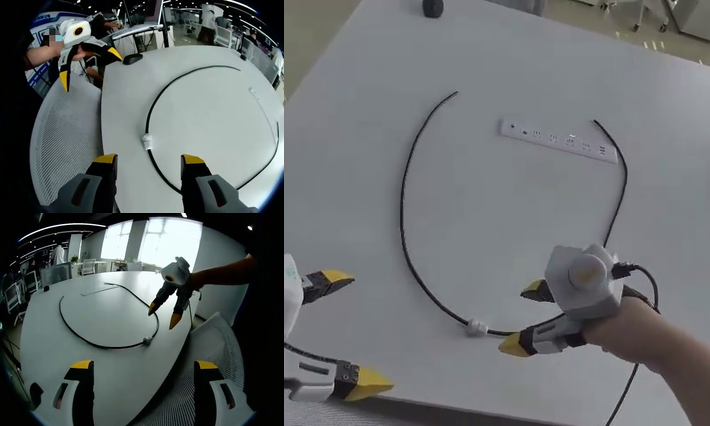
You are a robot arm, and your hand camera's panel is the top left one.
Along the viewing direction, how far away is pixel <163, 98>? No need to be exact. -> 25 centimeters
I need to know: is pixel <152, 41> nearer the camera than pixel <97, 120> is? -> No
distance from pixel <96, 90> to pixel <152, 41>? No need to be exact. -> 205 centimeters
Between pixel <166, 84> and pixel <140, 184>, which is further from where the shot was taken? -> Pixel <166, 84>
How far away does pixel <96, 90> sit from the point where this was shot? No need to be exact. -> 31 centimeters
